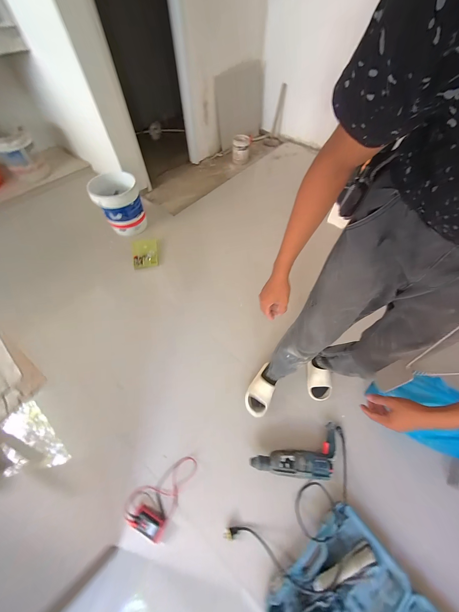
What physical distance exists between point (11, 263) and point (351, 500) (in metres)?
2.35

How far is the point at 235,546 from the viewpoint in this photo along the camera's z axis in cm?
73.6

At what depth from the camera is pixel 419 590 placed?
2.330ft

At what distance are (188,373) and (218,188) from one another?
1702 mm

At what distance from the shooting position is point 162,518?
29.48 inches

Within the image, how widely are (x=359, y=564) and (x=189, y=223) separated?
2.10 m

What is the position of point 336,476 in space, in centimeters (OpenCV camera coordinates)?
(44.7, 71.4, 85.4)

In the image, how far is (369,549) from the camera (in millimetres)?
737

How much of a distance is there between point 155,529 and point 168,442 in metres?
0.26

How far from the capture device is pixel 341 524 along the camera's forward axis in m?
0.77

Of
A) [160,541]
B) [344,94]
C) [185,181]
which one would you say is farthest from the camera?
[185,181]

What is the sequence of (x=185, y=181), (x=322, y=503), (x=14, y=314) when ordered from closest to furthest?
(x=322, y=503) < (x=14, y=314) < (x=185, y=181)

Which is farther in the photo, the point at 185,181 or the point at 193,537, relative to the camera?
the point at 185,181

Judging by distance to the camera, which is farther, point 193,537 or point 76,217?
point 76,217

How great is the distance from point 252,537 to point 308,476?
0.30m

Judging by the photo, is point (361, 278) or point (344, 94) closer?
point (344, 94)

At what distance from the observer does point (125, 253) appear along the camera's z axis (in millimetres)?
1570

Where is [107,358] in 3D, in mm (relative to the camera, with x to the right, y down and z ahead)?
(-542, 232, 909)

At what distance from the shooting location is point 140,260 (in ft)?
4.65

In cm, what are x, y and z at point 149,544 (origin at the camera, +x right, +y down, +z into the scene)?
(-28.1, 83.8, 72.0)

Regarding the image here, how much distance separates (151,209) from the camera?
173.3 centimetres

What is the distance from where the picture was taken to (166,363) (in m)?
1.03

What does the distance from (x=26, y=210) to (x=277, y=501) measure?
8.458ft
